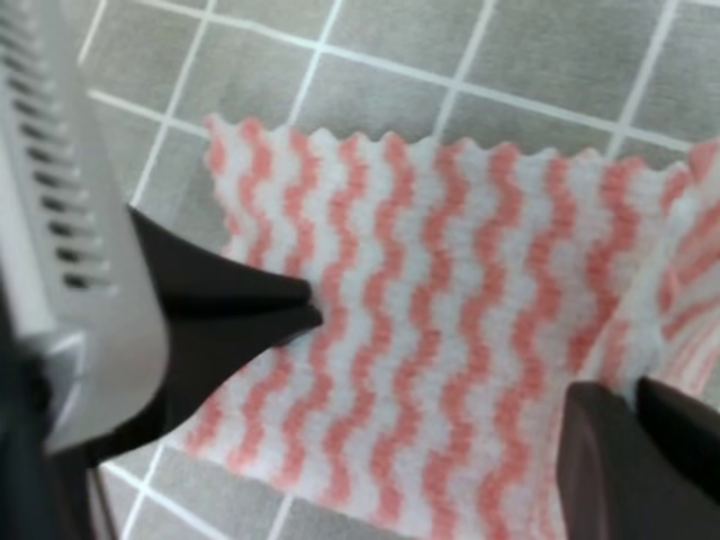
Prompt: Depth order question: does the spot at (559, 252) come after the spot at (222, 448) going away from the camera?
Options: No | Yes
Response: No

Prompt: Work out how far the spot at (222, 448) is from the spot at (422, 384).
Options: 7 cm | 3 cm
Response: 7 cm

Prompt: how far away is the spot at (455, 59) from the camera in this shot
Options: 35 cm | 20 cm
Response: 20 cm

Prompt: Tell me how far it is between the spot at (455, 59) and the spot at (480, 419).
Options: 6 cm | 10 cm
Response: 10 cm

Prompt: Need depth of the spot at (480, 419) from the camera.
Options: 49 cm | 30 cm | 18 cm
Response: 18 cm

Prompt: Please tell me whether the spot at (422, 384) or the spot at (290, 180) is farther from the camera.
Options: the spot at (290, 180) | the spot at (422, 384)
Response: the spot at (290, 180)

